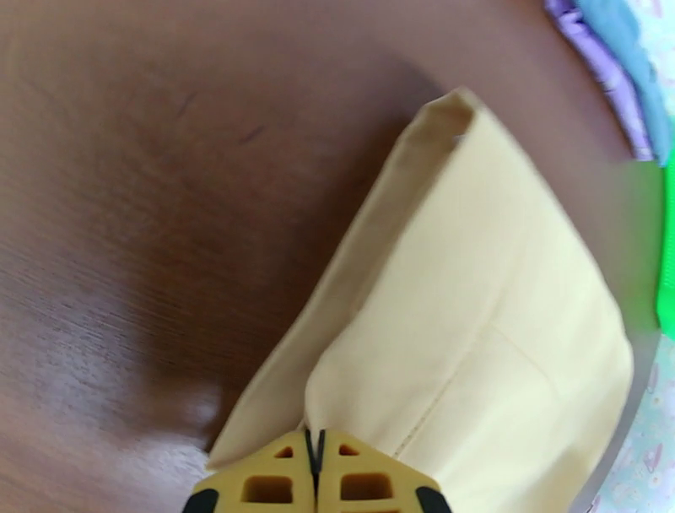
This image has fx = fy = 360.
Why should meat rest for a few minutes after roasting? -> Resting lets the juices settle back into the meat, so less runs out when it is cut.
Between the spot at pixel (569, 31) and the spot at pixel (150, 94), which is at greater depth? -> It would be the spot at pixel (569, 31).
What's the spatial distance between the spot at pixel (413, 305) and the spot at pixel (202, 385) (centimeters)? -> Roughly 7.8 cm.
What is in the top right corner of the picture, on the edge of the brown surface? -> It is folded fabric in purple and blue.
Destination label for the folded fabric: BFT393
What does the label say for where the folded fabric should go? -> BFT393
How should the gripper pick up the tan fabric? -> Pinch a folded edge firmly and lift it slowly so that it doesn't slip or unfold.
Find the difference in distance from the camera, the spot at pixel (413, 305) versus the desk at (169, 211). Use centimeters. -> The spot at pixel (413, 305) is 2.7 cm farther back.
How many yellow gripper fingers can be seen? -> There are two yellow gripper fingers.
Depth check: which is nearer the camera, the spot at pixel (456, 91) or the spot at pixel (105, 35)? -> the spot at pixel (105, 35)
